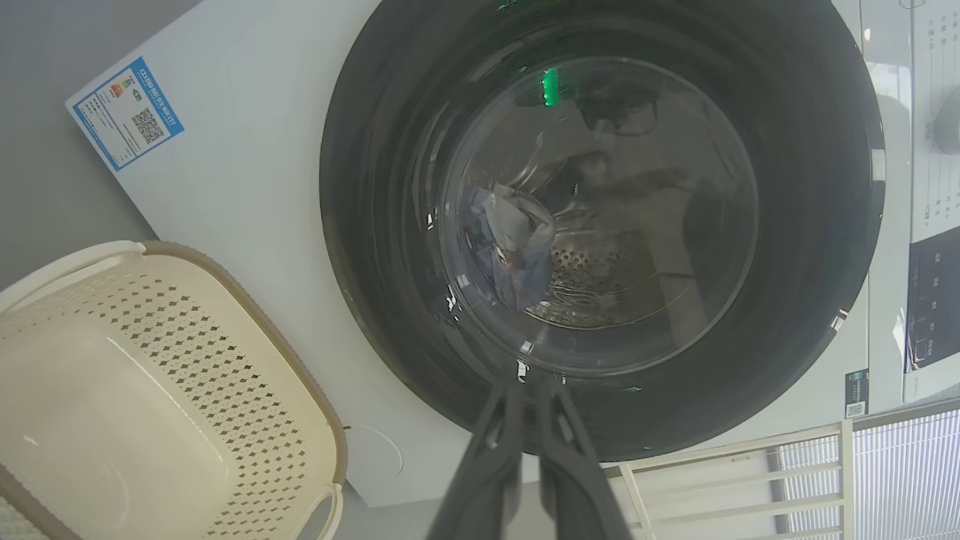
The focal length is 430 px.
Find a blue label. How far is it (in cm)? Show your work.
Location: (129, 112)
Edges: (105, 82), (148, 152)
Size in the image = √((148 - 105)² + (152 - 82)²) = 82 px
Physical size ≈ 6.7 cm
Depth = focal length × physical size / size in the image = 430 × 6.7 / 82 = 35.1 cm
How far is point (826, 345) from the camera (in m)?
0.379
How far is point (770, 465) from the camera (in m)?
1.345
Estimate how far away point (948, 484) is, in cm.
133.0
